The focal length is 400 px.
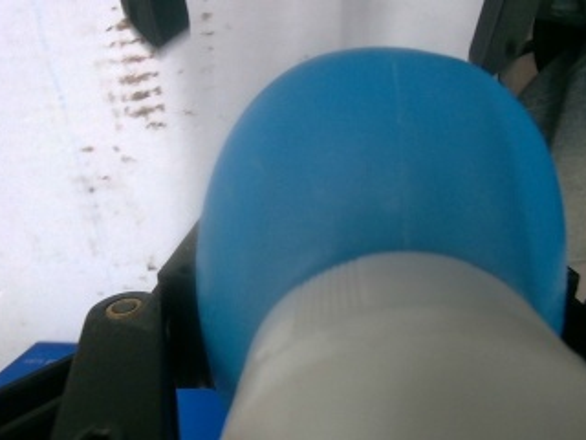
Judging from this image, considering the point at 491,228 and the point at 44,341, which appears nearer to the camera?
the point at 491,228

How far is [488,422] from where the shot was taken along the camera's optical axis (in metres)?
0.04

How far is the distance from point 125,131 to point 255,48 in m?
0.11

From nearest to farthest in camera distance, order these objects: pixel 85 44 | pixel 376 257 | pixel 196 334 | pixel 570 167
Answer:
pixel 376 257 < pixel 196 334 < pixel 85 44 < pixel 570 167

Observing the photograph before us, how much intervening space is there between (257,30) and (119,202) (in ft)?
0.54

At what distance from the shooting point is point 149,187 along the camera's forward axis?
0.30m

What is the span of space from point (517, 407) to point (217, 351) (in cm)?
5.9

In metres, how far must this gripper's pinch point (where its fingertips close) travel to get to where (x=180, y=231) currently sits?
0.23

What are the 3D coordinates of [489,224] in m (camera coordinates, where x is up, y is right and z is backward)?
(-0.001, 0.037, -0.073)

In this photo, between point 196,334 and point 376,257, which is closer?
point 376,257

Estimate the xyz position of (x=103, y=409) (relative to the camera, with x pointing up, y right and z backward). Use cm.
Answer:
(-2.9, -2.8, -6.1)

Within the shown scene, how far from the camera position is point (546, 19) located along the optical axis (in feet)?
1.29

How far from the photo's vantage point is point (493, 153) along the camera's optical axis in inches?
3.00

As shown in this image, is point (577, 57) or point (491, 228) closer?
point (491, 228)

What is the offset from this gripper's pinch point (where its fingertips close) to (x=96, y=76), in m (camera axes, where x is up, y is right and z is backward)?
(0.107, -0.150, -0.167)

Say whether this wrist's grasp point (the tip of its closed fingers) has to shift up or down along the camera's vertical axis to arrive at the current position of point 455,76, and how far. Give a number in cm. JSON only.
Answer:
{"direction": "up", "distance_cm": 3.8}

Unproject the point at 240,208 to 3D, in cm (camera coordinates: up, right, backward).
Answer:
(0.2, -1.0, -8.1)

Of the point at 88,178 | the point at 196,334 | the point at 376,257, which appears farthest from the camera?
the point at 88,178

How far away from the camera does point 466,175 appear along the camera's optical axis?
7.4 cm

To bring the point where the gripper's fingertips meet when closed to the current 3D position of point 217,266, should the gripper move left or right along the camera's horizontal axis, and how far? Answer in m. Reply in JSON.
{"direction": "left", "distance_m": 0.030}

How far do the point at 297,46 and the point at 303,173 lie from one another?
0.20 metres

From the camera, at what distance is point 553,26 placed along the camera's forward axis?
0.40 meters

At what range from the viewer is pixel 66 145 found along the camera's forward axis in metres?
0.30

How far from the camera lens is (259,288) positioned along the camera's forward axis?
0.08 meters

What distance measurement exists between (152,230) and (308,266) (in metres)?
0.27

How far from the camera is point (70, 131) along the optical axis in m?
0.30
